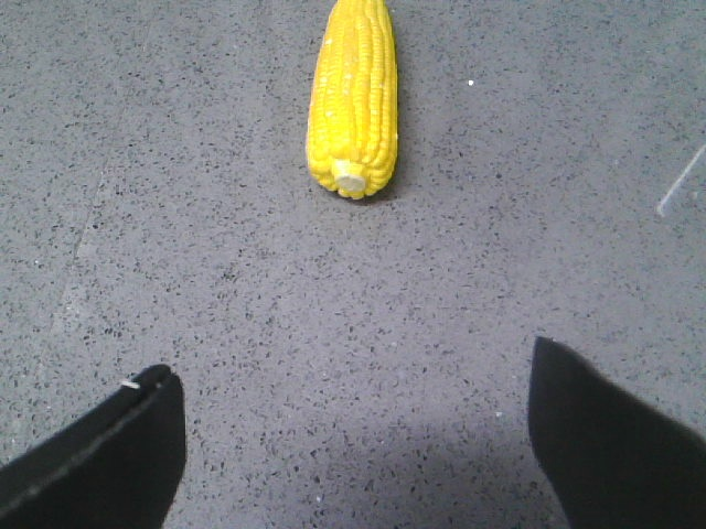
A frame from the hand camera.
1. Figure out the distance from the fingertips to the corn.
19.0 centimetres.
